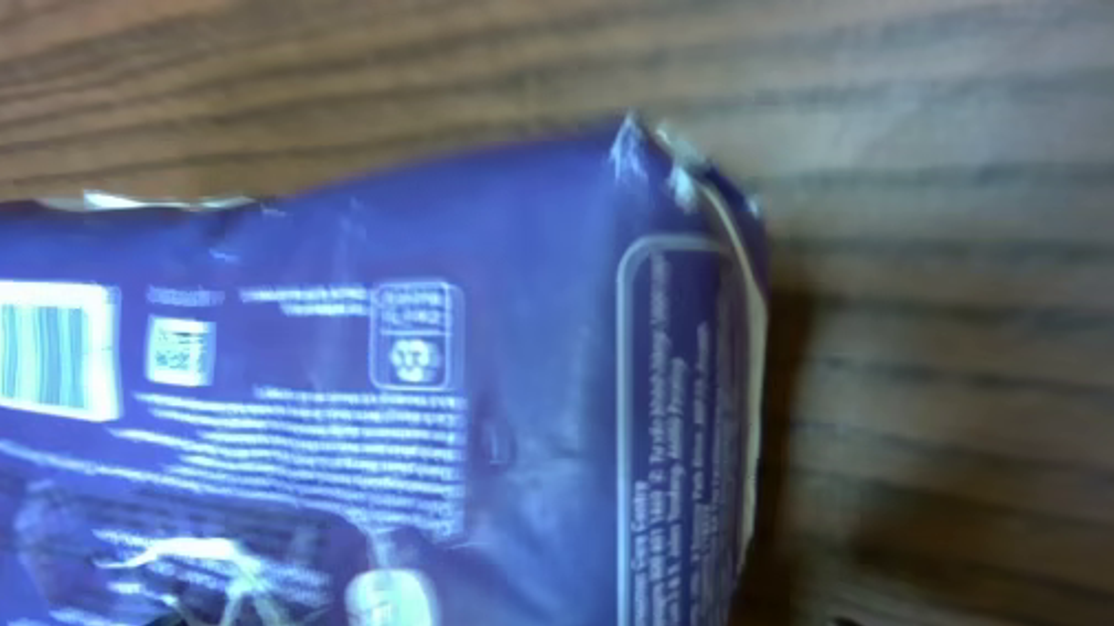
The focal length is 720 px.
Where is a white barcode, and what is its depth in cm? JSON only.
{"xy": [45, 322], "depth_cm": 10.1}
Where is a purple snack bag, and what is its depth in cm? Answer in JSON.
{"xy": [362, 404], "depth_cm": 7.7}
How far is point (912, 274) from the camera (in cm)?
10.2
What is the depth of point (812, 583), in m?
0.113
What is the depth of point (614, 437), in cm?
7.0
